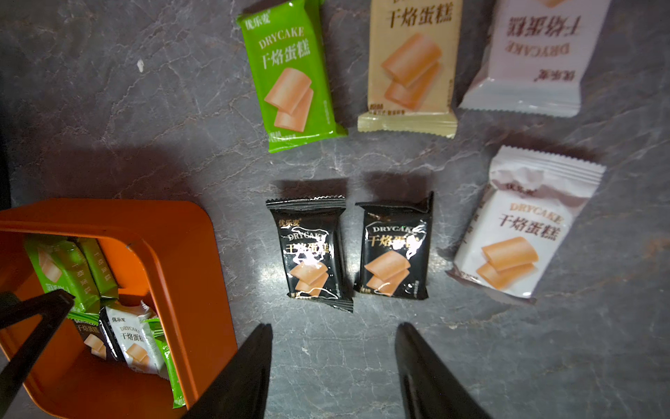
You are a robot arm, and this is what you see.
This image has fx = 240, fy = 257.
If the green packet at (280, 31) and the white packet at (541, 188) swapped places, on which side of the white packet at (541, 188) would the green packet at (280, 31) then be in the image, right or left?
right
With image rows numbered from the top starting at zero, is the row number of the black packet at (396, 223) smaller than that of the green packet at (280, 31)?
no
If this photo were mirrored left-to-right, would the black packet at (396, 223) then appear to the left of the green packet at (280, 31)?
yes
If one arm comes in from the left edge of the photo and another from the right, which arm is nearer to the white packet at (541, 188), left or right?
right
